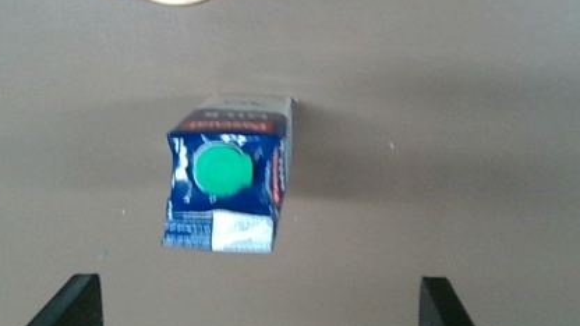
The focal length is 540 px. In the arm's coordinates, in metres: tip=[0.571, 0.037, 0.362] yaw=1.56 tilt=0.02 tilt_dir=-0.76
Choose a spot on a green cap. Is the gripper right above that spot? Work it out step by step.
Green cap: pixel (223, 167)
Spot straight below the gripper: (284, 168)
Error right in the image ≈ -0.036 m
Error up in the image ≈ 0.008 m
Image right, in the arm's axes = (cos(yaw), sin(yaw)) = (cos(1.56), sin(1.56)) = (0.011, 1.000)
Image up, in the arm's axes = (-sin(yaw), cos(yaw)) = (-1.000, 0.011)
Move = error right · image right + error up · image up = -0.036 · (0.011, 1.000) + 0.008 · (-1.000, 0.011) = (-0.008, -0.036) m
New position = tip + move = (0.571, 0.037) + (-0.008, -0.036) = (0.563, 0.001) m
Distance to move = √((-0.008)² + (-0.036)²) = 0.037 m
Lined up (within 0.02 m)? 0.037 ≥ 0.02, so no
